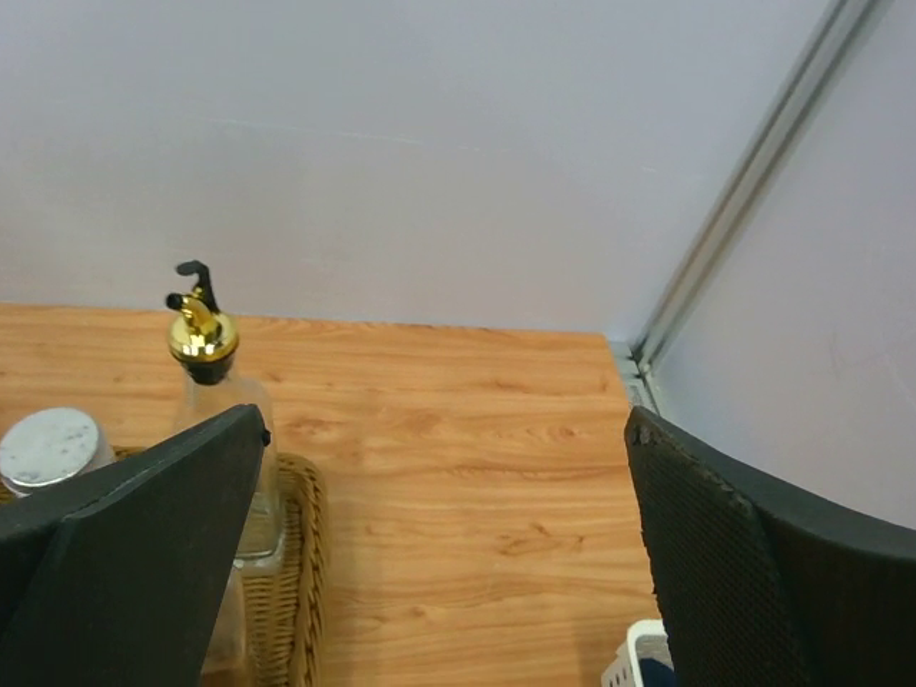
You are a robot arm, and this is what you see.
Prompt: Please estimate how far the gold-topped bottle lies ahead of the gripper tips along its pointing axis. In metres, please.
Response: approx. 0.122 m

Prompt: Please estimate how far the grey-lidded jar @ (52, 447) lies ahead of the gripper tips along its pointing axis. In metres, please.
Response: approx. 0.112 m

